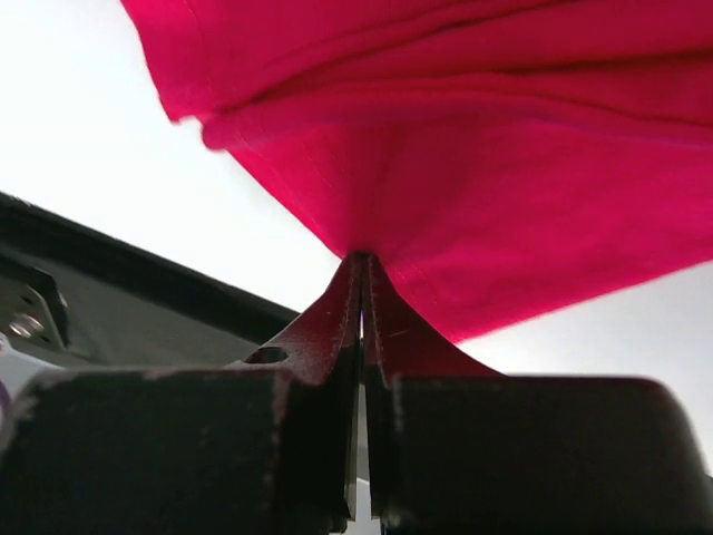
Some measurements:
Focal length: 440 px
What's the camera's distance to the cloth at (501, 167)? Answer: 12.8 centimeters.
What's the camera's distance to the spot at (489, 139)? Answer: 12.2 centimeters.
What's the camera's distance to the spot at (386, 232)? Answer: 14.6 centimeters.
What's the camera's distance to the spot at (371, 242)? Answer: 14.8 centimeters.
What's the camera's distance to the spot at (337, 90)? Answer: 12.2 centimeters.
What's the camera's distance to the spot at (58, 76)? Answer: 14.6 centimeters.
